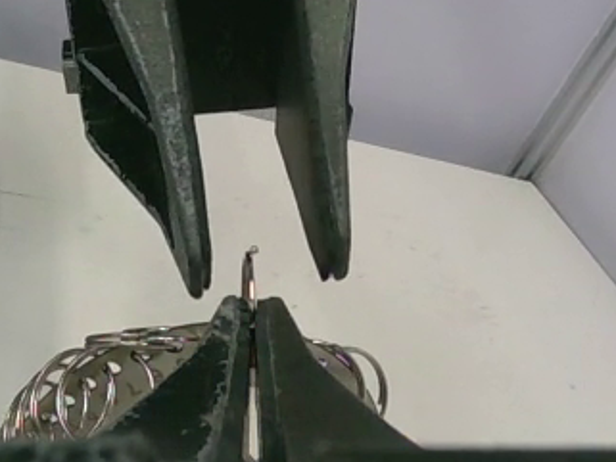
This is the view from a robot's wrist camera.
[INFO] deeper of the spot at pixel [152, 33] and the spot at pixel [505, 378]: The spot at pixel [505, 378].
[INFO] the spot at pixel [2, 231] camera depth: 50.5 cm.
[INFO] dist the spot at pixel [522, 413] to the spot at pixel [551, 340]: 12.5 cm.
